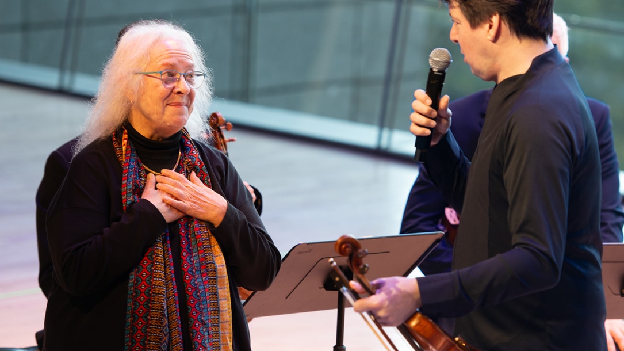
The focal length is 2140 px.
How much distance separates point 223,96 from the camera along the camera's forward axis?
2484 centimetres

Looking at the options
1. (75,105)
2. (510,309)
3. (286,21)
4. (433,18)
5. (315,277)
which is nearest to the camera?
(510,309)

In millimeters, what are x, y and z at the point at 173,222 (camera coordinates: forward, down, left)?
(4846, 107, 312)

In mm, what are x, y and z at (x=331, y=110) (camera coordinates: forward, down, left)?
(27401, -836, -250)

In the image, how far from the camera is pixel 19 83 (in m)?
19.7

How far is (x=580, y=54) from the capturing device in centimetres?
4606

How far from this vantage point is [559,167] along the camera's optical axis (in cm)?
382

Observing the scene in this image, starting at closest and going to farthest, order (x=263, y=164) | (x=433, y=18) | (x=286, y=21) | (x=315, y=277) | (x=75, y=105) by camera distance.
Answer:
(x=315, y=277)
(x=263, y=164)
(x=75, y=105)
(x=286, y=21)
(x=433, y=18)

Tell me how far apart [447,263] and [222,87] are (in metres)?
18.8

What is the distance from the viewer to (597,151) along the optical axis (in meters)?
4.09

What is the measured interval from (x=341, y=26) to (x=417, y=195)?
68.7 feet

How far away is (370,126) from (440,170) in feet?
42.1

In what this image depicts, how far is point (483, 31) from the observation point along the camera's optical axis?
4.06 meters

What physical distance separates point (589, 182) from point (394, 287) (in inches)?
18.4

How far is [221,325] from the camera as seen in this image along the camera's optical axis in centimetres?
482

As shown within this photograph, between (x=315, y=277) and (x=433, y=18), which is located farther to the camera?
(x=433, y=18)

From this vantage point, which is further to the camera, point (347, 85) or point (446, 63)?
point (347, 85)

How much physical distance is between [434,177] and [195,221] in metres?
0.55

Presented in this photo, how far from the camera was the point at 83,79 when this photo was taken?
2014 centimetres

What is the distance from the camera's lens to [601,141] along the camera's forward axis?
621cm

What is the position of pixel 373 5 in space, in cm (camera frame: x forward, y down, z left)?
(2793, -222, -80)

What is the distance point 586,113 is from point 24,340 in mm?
4842

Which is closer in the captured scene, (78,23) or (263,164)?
(263,164)
